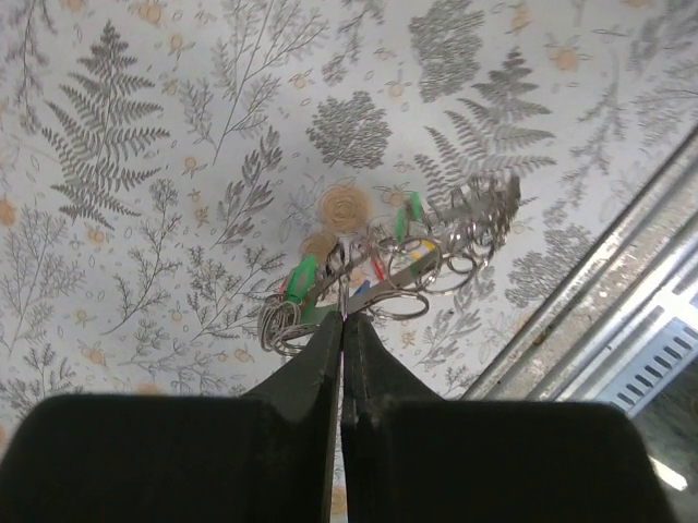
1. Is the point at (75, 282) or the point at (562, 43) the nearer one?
the point at (562, 43)
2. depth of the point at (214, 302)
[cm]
~36.9 cm
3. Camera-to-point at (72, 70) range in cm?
~32.3 cm
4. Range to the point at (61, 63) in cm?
~32.3 cm
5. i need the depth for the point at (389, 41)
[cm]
~30.4 cm
